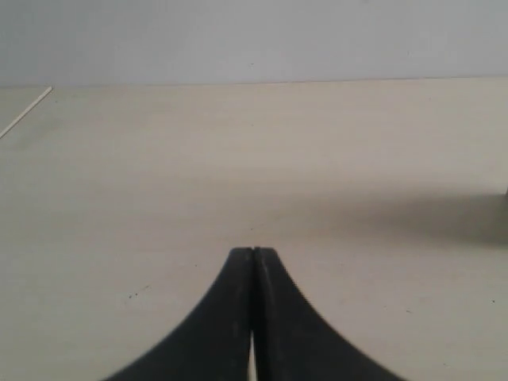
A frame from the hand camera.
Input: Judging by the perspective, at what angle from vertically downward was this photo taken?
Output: Roughly 51 deg
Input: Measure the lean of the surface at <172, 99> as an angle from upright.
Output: Roughly 90 deg
